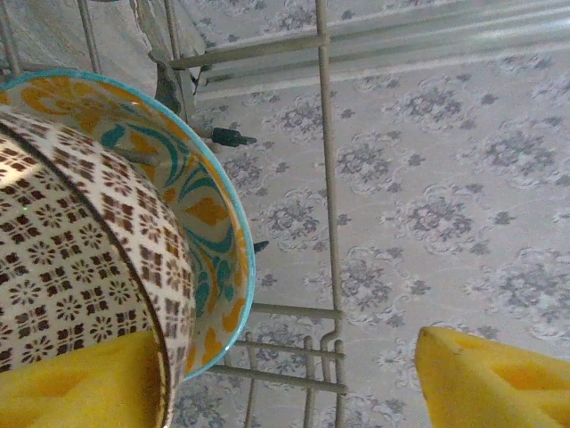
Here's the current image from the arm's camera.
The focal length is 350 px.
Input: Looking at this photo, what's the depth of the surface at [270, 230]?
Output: 33.4 centimetres.
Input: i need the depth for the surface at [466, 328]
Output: 25.5 centimetres.
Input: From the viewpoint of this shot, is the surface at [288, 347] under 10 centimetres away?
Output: No.
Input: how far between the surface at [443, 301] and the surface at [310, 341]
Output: 10.9 centimetres.
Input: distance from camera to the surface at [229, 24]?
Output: 37.4 centimetres.
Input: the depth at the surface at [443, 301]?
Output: 26.6 centimetres.
